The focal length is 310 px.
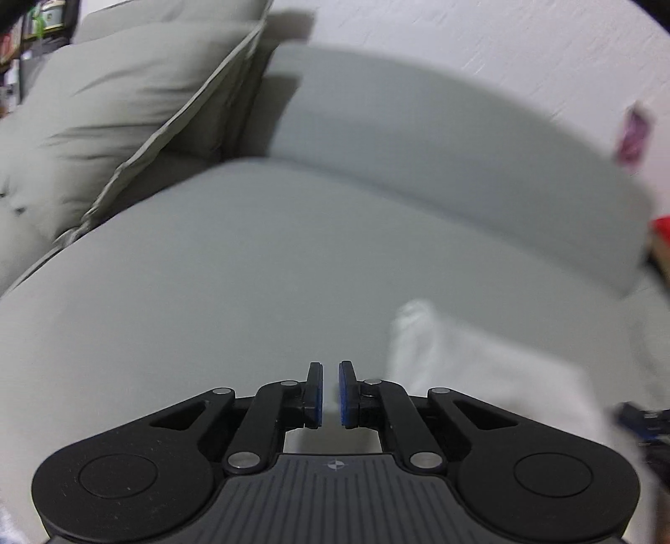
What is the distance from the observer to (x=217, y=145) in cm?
54.6

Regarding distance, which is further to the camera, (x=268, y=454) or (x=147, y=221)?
(x=147, y=221)

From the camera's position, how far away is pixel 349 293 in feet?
0.92

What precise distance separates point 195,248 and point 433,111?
0.44 meters

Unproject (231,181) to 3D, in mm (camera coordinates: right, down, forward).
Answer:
(-163, -175, 429)

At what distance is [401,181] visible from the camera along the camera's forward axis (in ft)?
1.66

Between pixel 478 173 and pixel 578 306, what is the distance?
27.3 centimetres

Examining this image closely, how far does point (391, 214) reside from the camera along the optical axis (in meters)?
0.42

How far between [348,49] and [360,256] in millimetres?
451

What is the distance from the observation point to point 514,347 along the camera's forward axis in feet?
0.86

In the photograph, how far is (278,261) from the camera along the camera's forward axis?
0.30 m

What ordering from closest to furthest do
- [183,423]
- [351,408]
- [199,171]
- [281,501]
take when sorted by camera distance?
1. [281,501]
2. [183,423]
3. [351,408]
4. [199,171]

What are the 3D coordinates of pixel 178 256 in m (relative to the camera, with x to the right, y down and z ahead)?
(-0.161, -0.040, 0.279)

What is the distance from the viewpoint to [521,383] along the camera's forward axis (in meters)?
0.23

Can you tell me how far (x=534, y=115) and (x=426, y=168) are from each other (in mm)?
239

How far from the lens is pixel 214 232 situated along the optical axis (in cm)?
31.9

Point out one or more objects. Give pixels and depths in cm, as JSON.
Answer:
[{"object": "sofa", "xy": [293, 260], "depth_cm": 30.5}]

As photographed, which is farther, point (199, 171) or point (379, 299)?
point (199, 171)
